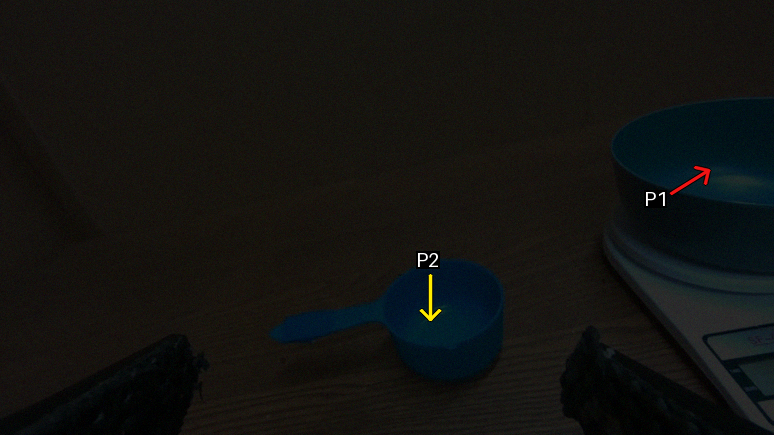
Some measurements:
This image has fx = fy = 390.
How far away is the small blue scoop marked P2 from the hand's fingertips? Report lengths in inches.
9.1 inches
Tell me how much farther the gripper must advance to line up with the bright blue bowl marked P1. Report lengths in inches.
9.7 inches
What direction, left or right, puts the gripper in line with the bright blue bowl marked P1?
right
